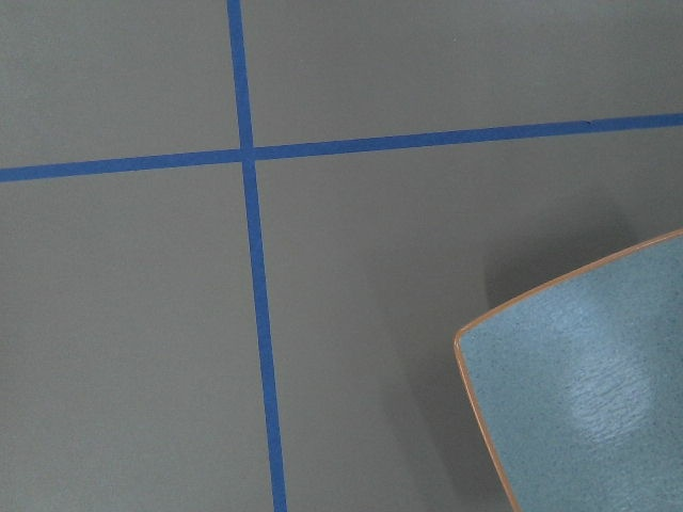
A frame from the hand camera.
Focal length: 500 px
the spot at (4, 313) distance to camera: 37.8 cm
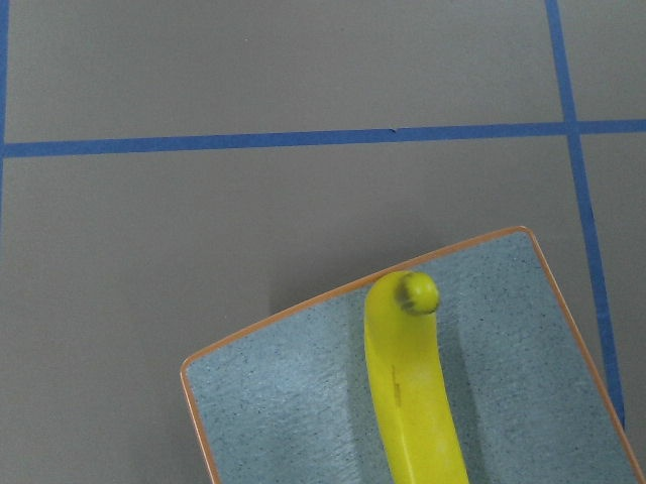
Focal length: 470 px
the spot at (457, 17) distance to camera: 35.4 cm
